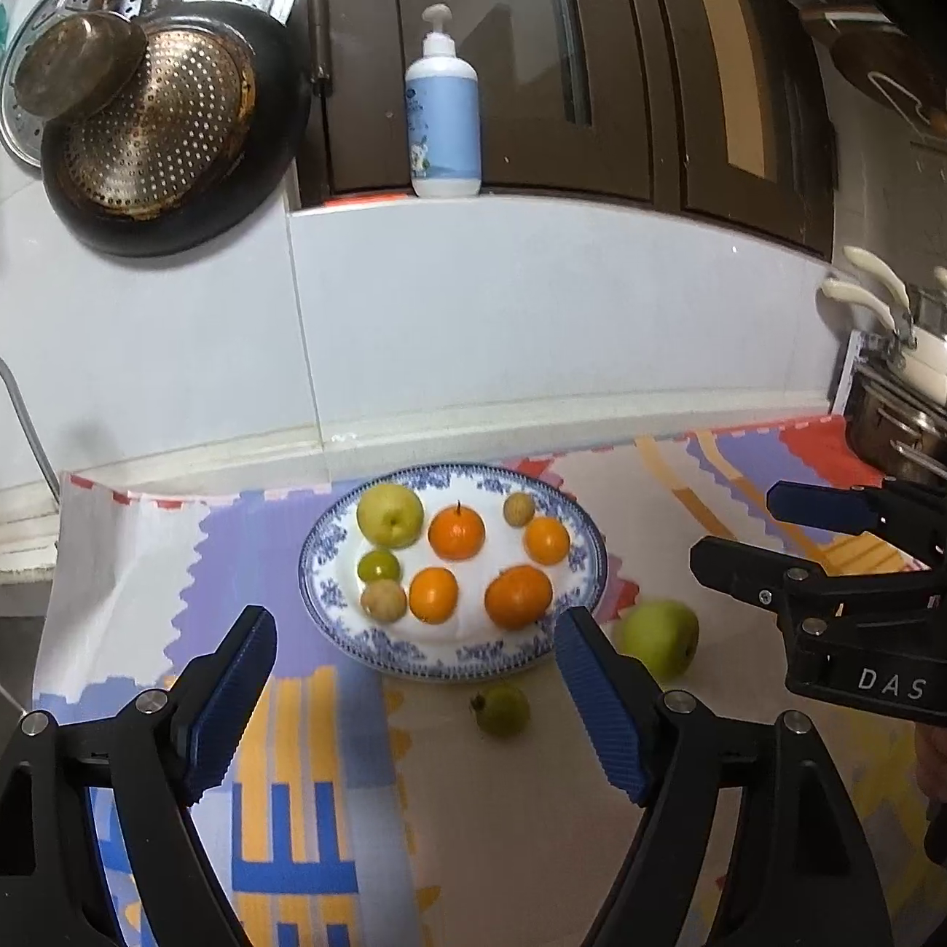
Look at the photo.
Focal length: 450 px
teleop here, will the blue-patterned plate fit between the pads at 5 in open?
[A] Yes
[B] No
[B]
Which of these two is further from the camera: the colourful patterned cloth, the blue-patterned plate?
[A] the blue-patterned plate
[B] the colourful patterned cloth
[A]
